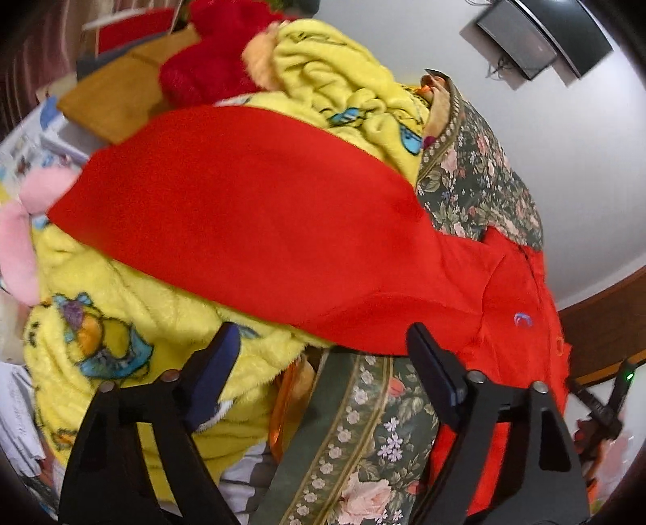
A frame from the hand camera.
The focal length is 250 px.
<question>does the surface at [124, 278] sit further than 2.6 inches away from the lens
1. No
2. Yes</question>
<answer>2. Yes</answer>
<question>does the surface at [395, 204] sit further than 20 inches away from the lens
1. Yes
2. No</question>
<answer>2. No</answer>
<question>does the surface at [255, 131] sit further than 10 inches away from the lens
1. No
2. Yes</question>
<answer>1. No</answer>
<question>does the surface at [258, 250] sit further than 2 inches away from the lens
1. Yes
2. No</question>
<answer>1. Yes</answer>
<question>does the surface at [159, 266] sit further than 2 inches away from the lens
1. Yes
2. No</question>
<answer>1. Yes</answer>
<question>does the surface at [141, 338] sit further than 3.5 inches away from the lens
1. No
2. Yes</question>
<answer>2. Yes</answer>
